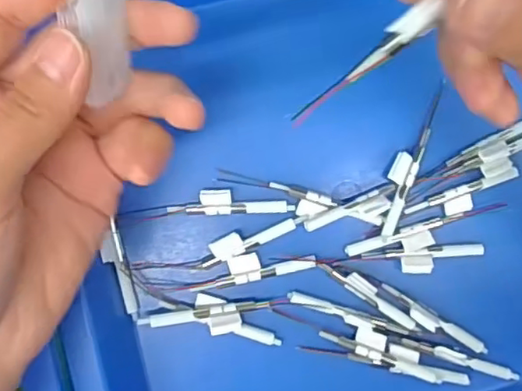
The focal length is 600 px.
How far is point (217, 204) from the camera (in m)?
0.28
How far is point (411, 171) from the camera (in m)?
0.28
